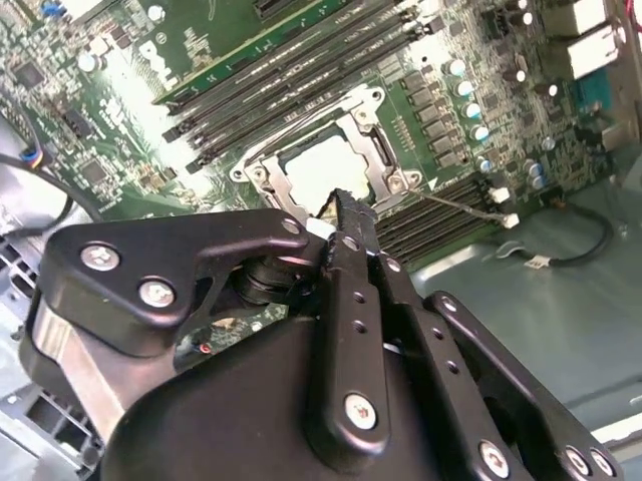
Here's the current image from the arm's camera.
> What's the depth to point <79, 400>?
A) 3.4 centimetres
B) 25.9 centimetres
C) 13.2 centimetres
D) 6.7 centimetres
D
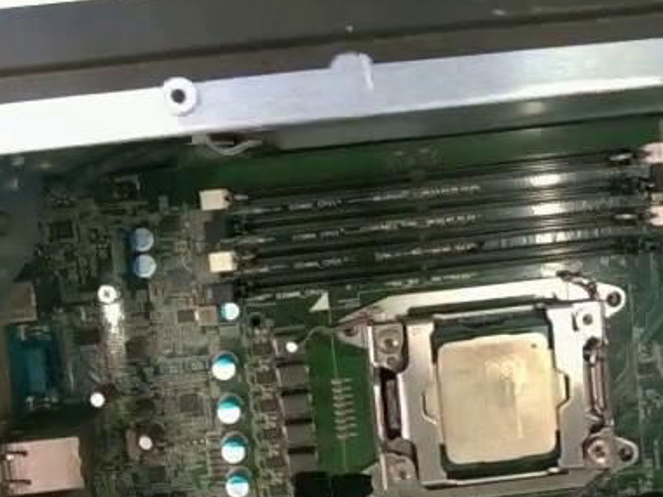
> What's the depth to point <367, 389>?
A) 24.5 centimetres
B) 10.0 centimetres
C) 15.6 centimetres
A
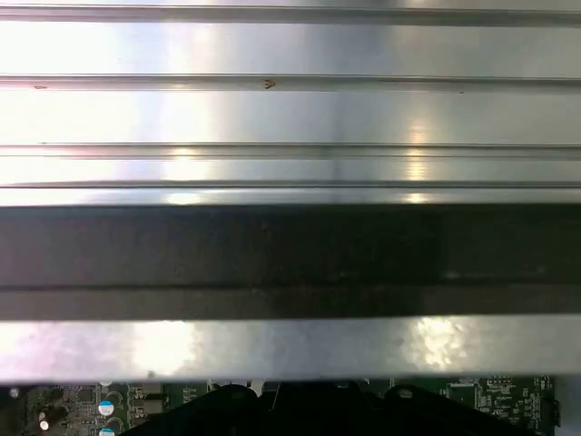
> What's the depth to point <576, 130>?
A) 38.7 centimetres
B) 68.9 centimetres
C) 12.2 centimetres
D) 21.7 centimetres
D
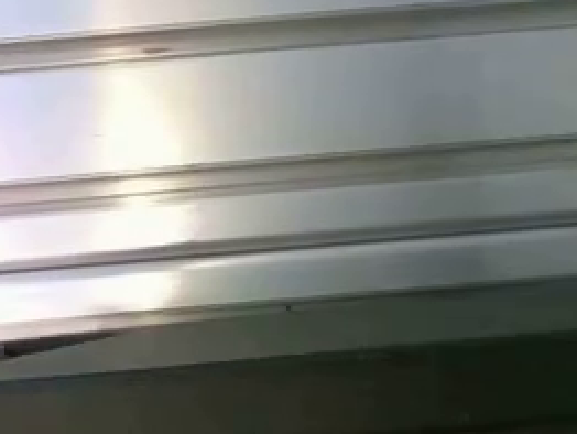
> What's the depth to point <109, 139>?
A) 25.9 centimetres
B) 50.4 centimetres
A
